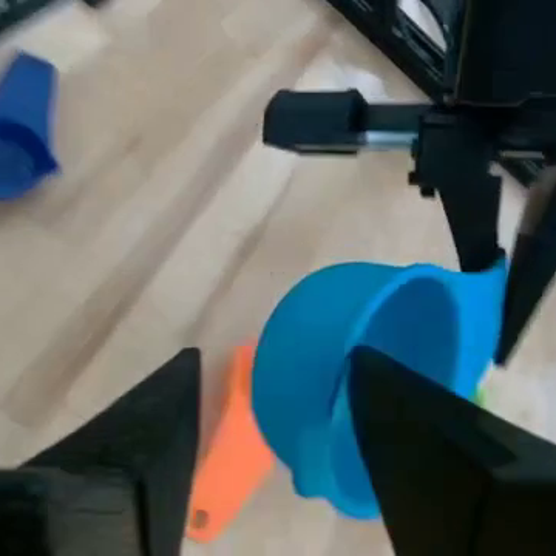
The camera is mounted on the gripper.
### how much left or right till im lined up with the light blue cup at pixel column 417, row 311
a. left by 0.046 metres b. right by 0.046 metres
b.

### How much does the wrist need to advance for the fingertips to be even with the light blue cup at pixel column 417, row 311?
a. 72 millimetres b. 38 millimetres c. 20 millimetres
b.

